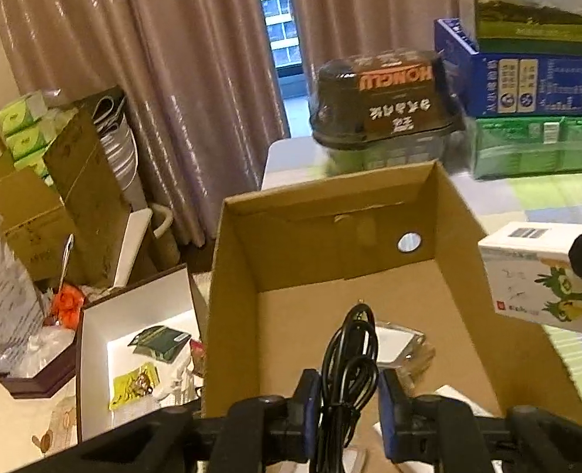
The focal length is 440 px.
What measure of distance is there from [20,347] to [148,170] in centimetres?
94.4

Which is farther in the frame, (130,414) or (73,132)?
(73,132)

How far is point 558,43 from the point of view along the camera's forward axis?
1.454 feet

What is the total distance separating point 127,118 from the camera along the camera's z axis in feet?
4.909

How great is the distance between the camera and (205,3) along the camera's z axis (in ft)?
4.382

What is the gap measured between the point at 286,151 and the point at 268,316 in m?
0.362

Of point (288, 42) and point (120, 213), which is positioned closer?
point (120, 213)

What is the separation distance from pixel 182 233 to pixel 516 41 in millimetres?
1546

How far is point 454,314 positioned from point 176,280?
58.7cm

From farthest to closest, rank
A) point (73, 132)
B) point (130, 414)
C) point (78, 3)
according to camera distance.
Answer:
point (78, 3), point (73, 132), point (130, 414)

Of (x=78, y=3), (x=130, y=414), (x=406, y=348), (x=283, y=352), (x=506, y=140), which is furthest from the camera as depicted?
(x=78, y=3)

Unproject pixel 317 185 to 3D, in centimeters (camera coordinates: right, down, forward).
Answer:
(2.4, -4.8, 41.0)

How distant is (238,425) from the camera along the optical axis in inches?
3.48

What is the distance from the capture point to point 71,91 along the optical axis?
153.7 centimetres

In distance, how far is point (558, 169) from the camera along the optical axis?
552 mm

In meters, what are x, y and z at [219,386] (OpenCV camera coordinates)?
(-0.050, 0.098, 0.276)

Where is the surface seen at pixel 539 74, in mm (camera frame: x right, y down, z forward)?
(313, -220, 477)

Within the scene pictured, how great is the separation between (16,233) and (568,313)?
1.127 m

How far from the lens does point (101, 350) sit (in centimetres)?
80.9

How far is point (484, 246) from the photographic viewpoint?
7.34 inches

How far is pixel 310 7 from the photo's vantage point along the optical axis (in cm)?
134.6

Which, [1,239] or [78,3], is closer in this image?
[1,239]

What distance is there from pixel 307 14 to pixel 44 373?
4.262 ft
